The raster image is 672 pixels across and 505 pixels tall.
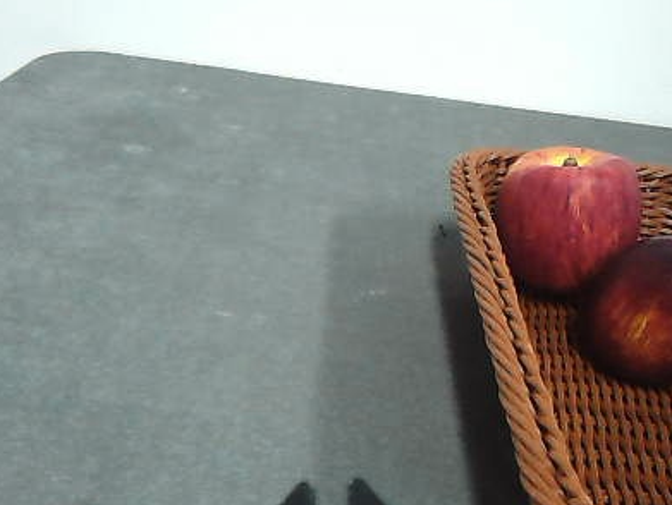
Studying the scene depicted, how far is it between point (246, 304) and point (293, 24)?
389 millimetres

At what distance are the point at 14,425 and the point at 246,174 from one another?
0.877ft

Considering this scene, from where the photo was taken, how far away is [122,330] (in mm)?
349

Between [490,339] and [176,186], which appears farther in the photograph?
[176,186]

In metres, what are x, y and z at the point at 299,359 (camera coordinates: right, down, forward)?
(-0.016, 0.048, 0.345)

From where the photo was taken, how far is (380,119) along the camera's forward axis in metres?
0.652

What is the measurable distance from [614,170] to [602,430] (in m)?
0.129

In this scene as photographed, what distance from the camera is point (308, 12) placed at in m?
0.693

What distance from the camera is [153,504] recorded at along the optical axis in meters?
0.262

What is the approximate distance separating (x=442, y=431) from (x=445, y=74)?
0.469 metres

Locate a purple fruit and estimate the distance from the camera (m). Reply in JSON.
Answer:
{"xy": [662, 308], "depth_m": 0.317}

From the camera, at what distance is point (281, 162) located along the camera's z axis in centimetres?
54.6

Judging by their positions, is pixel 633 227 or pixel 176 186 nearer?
pixel 633 227

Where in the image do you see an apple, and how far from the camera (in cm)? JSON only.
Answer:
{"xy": [568, 217], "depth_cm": 36.4}

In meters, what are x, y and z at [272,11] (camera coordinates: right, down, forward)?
(-0.055, -0.207, 0.693)

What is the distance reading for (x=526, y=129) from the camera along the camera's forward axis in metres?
0.676

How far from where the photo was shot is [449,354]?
1.186 feet

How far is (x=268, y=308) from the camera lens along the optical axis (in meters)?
0.380

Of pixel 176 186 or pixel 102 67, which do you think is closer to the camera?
pixel 176 186
